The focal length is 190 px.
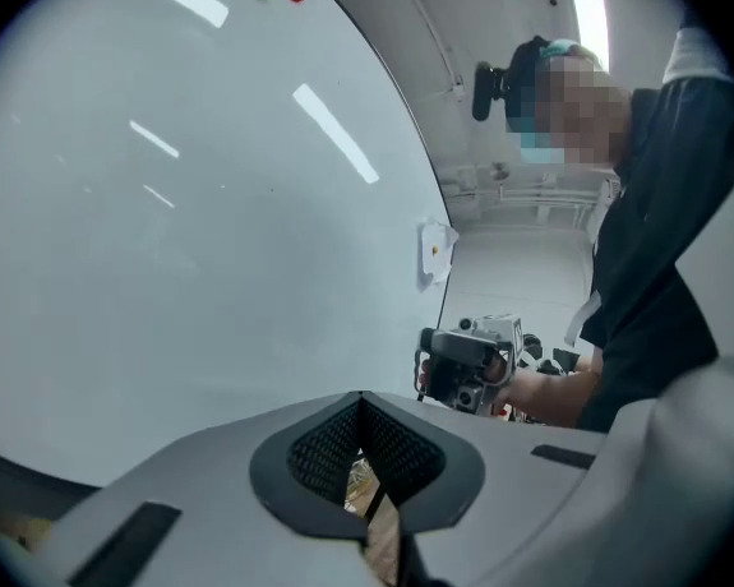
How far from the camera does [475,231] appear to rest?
2.193 m

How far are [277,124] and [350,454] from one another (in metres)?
0.300

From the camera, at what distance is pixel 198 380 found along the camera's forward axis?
131 millimetres

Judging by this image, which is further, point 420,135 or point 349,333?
point 420,135

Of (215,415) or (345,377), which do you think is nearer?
(215,415)

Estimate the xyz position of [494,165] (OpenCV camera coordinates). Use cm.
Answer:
(118.7, -118.1, 142.1)

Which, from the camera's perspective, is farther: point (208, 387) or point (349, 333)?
point (349, 333)

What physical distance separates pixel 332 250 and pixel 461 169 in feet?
6.572

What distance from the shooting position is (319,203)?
22.7 centimetres

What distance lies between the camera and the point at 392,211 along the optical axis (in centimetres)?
36.8

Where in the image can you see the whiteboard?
(179, 223)

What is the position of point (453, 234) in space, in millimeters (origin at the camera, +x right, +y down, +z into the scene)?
(320, -219, 665)

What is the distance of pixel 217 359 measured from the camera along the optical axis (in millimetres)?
147

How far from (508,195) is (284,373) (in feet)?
7.856

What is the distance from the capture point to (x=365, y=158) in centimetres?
28.8

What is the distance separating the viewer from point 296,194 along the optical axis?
19.8 centimetres

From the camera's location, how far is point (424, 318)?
0.575m

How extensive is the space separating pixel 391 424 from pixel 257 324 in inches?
6.44
